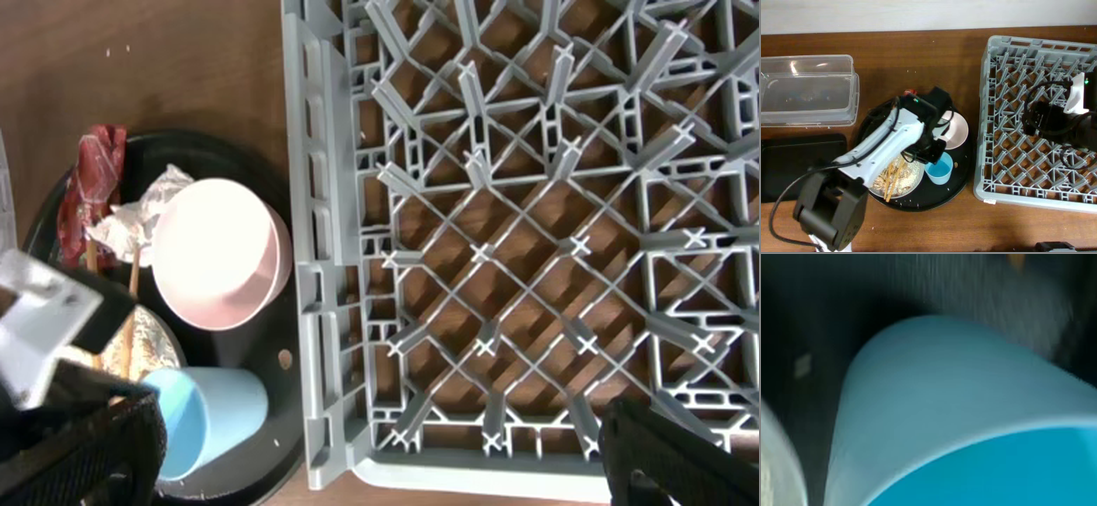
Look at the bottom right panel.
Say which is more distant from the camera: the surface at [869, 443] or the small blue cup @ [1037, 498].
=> The small blue cup @ [1037, 498] is the farther one.
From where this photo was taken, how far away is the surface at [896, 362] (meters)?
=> 0.129 meters or so.
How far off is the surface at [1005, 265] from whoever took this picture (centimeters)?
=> I'd estimate 17.0 centimeters.
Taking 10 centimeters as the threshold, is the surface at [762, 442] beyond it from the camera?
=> yes
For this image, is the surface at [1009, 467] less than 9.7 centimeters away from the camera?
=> no
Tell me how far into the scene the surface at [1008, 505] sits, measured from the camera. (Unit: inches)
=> It's about 6.0 inches away.
